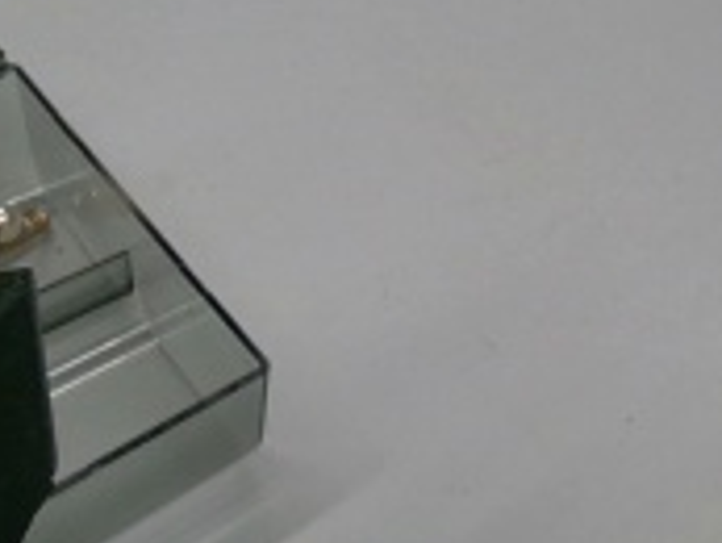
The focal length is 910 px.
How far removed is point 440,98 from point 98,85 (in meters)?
0.118

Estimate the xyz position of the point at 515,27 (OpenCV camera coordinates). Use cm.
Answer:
(6.2, -9.7, 36.2)

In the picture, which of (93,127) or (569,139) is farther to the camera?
(569,139)

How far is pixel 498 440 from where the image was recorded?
0.239 m

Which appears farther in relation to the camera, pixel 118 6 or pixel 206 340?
pixel 118 6

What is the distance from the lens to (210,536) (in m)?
0.216

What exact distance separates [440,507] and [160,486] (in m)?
0.069

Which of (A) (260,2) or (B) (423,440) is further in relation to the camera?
(A) (260,2)

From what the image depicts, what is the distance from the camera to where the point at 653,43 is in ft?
1.202

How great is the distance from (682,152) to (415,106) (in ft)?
0.320

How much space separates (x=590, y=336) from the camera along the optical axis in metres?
0.264

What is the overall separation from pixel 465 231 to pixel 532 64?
3.80 inches

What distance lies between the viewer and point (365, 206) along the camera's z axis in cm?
28.8

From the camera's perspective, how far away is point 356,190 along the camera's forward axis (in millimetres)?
293

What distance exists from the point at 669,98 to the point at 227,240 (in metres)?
0.182

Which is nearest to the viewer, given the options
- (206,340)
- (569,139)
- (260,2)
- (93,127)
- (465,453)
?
(206,340)

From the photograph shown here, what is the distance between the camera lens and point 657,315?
27.1 centimetres

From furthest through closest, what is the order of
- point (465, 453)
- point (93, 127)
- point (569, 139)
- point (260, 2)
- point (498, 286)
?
point (260, 2), point (569, 139), point (93, 127), point (498, 286), point (465, 453)

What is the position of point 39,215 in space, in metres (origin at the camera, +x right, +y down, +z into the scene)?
(-0.093, -0.016, 0.267)

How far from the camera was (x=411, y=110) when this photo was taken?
0.322 m

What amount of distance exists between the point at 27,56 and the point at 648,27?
0.242 m

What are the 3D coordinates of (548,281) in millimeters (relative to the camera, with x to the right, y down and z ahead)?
(58, 3, 276)

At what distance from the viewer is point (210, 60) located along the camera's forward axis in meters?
0.326
